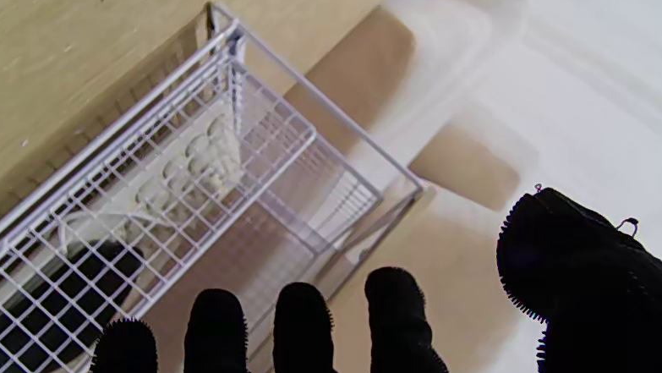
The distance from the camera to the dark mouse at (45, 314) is 25.3 centimetres.
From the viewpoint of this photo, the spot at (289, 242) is 51.6 centimetres away.
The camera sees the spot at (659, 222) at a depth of 58.5 centimetres.
